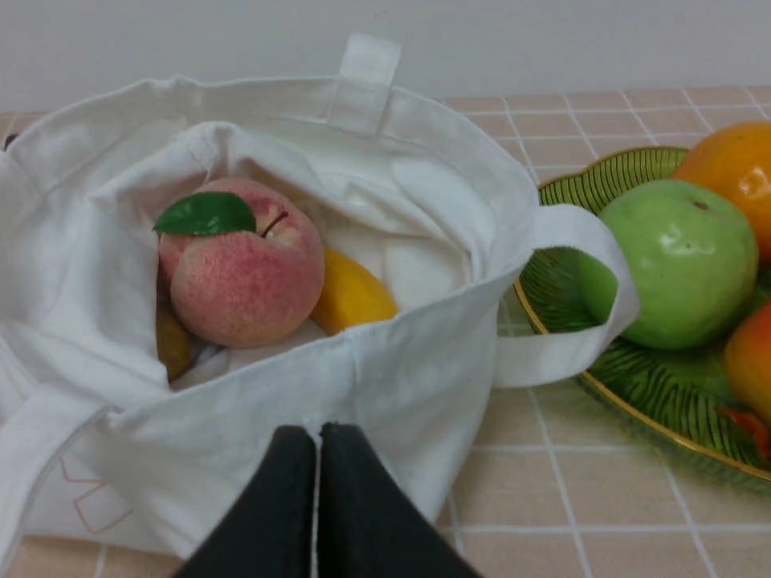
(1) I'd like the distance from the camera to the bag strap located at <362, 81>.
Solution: Roughly 31.8 centimetres.
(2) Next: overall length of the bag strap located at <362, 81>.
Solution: Roughly 4.1 centimetres.
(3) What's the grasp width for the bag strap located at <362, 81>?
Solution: Roughly 2.4 centimetres.
